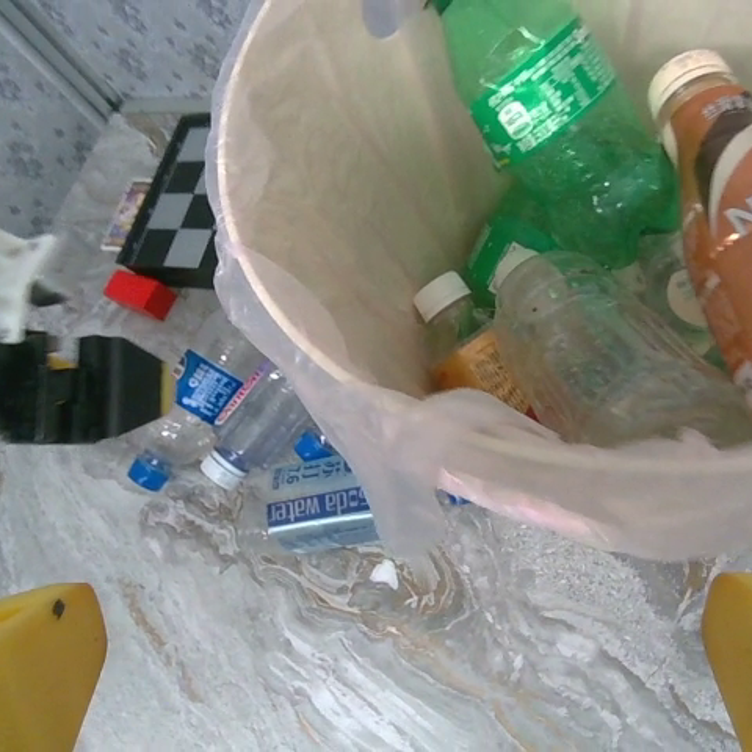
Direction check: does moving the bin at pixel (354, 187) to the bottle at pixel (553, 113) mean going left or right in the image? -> right
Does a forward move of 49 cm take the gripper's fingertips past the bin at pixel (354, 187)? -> Yes
